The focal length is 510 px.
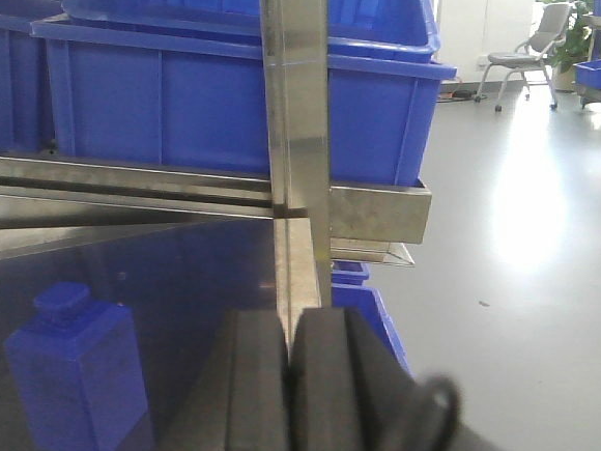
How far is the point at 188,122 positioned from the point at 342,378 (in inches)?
21.01

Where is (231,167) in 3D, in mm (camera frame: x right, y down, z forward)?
(-82, -69, 611)

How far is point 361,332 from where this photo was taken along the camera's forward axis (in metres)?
0.108

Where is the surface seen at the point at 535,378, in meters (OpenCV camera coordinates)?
(0.586, 0.383, 1.329)

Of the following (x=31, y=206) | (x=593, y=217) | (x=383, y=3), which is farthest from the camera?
(x=593, y=217)

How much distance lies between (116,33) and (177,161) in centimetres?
15.2

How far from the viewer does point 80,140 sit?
1.940 ft

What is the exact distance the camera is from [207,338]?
0.370 m

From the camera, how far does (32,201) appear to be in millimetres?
548

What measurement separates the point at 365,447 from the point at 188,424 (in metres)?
0.027

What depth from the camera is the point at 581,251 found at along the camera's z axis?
1899 millimetres

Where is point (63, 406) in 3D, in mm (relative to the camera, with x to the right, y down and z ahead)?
(-115, 88, 254)

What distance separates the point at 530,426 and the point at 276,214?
3.161ft

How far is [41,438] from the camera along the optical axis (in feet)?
0.888

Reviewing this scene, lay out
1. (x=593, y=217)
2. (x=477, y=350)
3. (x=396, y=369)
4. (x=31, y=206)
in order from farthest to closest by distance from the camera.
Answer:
1. (x=593, y=217)
2. (x=477, y=350)
3. (x=31, y=206)
4. (x=396, y=369)

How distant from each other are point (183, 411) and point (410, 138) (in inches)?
21.93

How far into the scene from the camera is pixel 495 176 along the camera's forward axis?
2.606 m

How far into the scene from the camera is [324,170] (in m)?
0.539

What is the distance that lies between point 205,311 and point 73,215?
0.247 metres

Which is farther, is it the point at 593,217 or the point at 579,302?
the point at 593,217

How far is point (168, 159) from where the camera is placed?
23.79 inches

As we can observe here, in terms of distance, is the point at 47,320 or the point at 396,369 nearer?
the point at 396,369

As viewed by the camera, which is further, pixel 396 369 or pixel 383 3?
pixel 383 3
